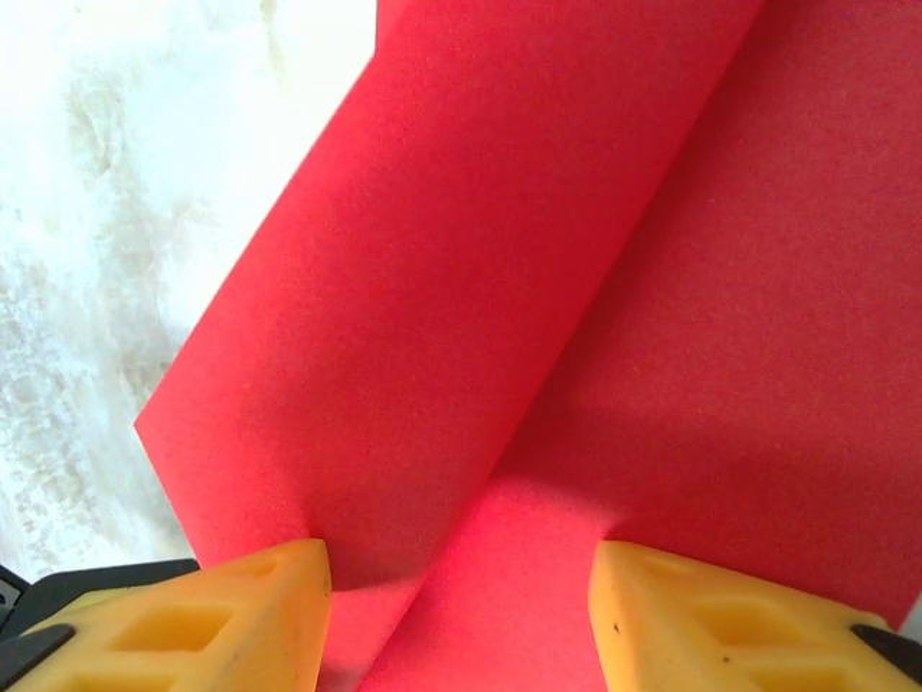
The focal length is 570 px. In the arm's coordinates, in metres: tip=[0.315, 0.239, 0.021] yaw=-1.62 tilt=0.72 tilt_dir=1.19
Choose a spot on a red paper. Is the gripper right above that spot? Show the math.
Red paper: at (725, 417)
Where the gripper would land: (465, 566)
Error right in the image ~ 0.035 m
Error up in the image ~ 0.032 m
Image right, in the arm's axes = (cos(yaw), sin(yaw)) = (cos(-1.62), sin(-1.62)) = (-0.049, -0.999)
Image up, in the arm's axes = (-sin(yaw), cos(yaw)) = (0.999, -0.049)
Move = error right * image right + error up * image up = 0.035 * (-0.049, -0.999) + 0.032 * (0.999, -0.049) = (0.030, -0.037) m
Goal = tip + move = (0.315, 0.239) + (0.030, -0.037) = (0.345, 0.202) m
Distance to move = sqrt(0.030**2 + (-0.037)**2) = 0.048 m
Lined up (within 0.02 m)? 0.048 >= 0.02, so no
